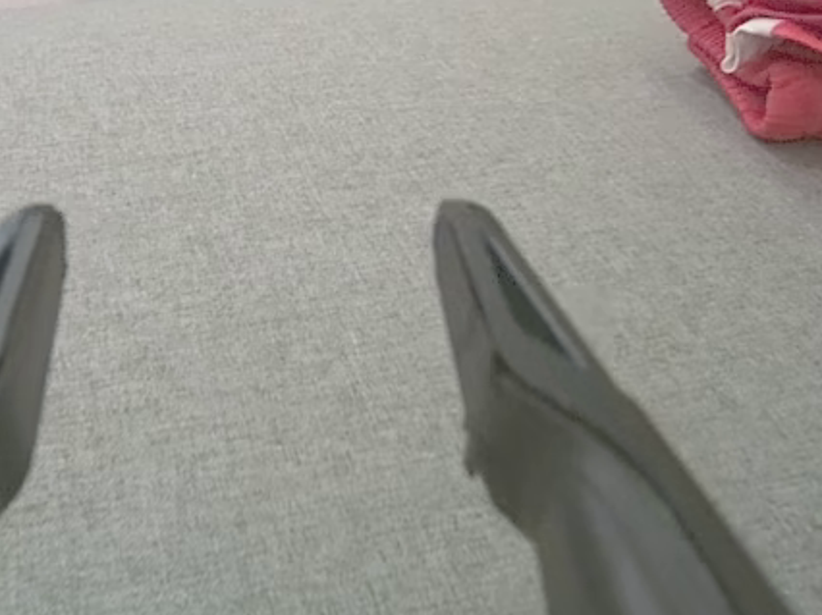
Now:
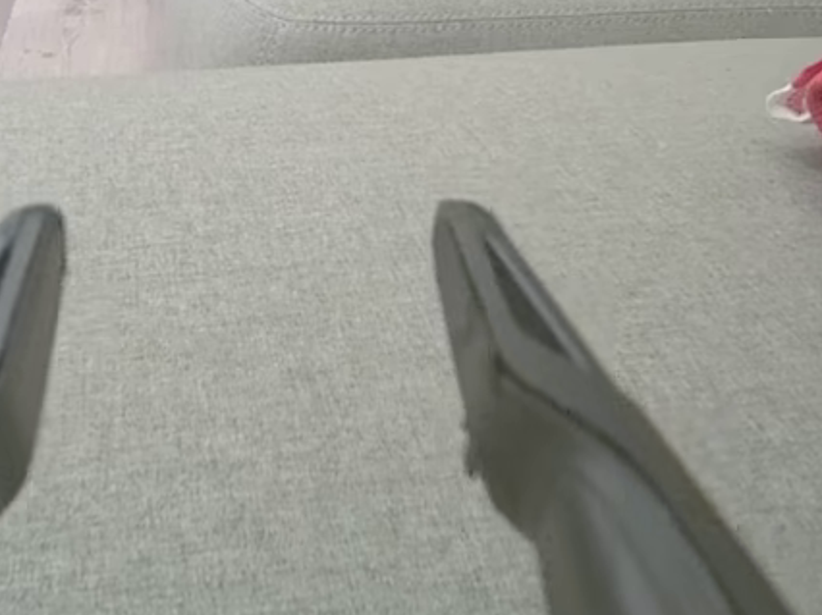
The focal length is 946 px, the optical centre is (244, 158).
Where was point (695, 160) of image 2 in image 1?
[564, 50]
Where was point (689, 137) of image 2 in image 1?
[560, 32]
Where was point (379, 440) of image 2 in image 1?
[269, 289]
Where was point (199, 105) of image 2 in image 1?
[105, 24]
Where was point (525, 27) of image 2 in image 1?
out of view
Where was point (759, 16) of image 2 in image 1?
out of view
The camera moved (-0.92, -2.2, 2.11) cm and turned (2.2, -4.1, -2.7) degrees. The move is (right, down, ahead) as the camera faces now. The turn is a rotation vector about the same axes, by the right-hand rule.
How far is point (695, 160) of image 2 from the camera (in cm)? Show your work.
Match in image 1: (564, 50)
Lens distortion: small
Corrected for the turn = (564, 50) rotated by (-2.2, 4.1, 2.7) degrees = (644, 101)
Disparity in y = 101 − 160 = -59 px
Pixels from centre = 101 − 158 = -57 px
Depth = (focal length × move down − pixels from centre × move ahead) / disparity = (946 × (-2.2) − (-57) × 2.11) / (-59) = (-2081.2 − (-120.27)) / (-59) = -1960.93 / (-59) = 33.2 cm
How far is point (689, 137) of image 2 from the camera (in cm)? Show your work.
Match in image 1: (560, 32)
Lens distortion: small
Corrected for the turn = (560, 32) rotated by (-2.2, 4.1, 2.7) degrees = (641, 83)
Disparity in y = 83 − 137 = -54 px
Pixels from centre = 83 − 158 = -75 px
Depth = (focal length × move down − pixels from centre × move ahead) / disparity = (946 × (-2.2) − (-75) × 2.11) / (-54) = (-2081.2 − (-158.25)) / (-54) = -1922.95 / (-54) = 35.6 cm
